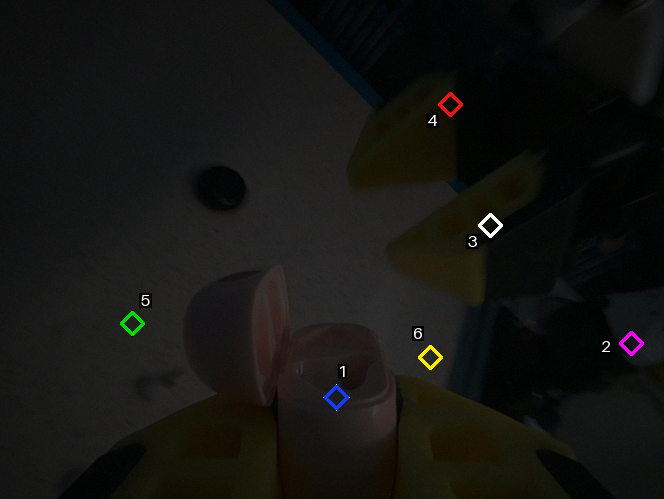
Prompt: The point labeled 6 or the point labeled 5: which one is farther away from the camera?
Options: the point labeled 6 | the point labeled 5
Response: the point labeled 6

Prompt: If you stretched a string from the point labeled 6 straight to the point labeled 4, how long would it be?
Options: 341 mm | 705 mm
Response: 341 mm

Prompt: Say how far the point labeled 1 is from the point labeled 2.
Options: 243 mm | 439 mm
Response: 439 mm

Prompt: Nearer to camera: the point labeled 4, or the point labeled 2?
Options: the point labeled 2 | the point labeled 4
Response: the point labeled 4

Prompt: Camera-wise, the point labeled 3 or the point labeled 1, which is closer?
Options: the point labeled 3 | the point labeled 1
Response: the point labeled 1

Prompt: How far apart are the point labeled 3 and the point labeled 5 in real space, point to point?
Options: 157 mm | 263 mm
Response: 263 mm

